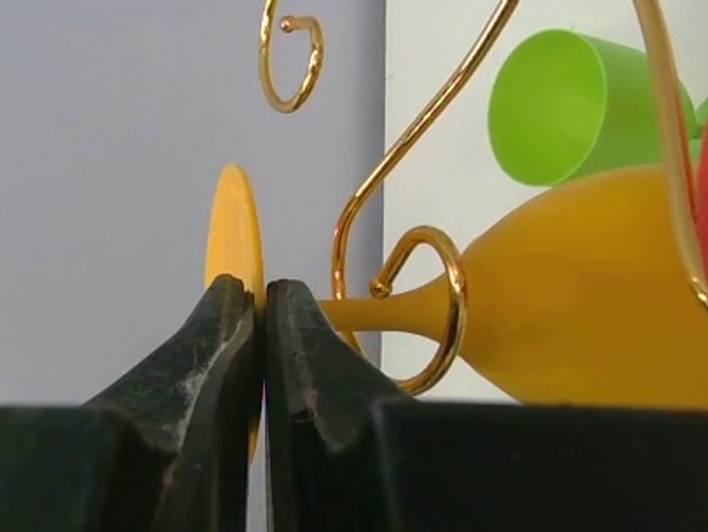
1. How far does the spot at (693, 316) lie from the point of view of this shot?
Close to 16.0 cm.
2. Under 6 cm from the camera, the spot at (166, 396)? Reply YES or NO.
NO
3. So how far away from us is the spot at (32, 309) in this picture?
Somewhere near 65.1 cm.
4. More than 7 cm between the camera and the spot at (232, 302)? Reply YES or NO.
YES
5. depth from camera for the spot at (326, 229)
It's roughly 81.5 cm from the lens.
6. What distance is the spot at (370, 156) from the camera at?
Around 84.6 cm.
